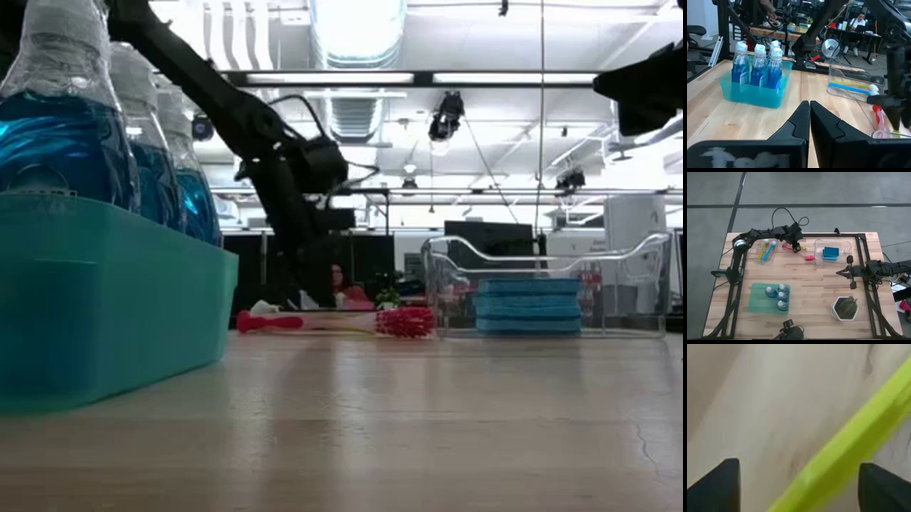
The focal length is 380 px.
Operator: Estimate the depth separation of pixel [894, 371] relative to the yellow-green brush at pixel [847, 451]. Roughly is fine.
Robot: Around 2 centimetres deeper.
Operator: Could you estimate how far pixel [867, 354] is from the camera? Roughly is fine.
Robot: I'd say 15 centimetres.
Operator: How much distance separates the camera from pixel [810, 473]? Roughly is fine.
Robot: Estimated at 12 centimetres.
